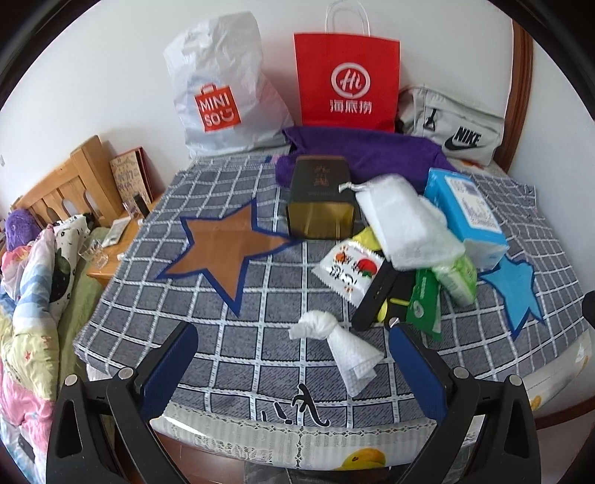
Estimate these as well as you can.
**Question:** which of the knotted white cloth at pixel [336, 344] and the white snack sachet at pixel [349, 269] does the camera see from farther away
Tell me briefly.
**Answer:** The white snack sachet is further away.

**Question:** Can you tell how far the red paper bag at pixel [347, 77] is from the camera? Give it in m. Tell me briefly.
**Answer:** I'd say 0.368 meters.

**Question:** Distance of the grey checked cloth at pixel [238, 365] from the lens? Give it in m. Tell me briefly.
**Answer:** Looks like 0.201 meters.

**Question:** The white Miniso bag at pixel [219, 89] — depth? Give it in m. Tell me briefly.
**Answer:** Looks like 0.327 meters.

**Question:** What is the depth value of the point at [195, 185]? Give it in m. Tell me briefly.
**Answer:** 0.401 meters.

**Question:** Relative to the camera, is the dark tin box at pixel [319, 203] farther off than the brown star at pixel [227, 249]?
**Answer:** No.

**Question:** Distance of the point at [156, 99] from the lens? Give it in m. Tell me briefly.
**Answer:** Depth: 0.477 meters.

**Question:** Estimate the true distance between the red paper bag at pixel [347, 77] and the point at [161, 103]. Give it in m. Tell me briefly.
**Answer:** It's about 0.541 meters.

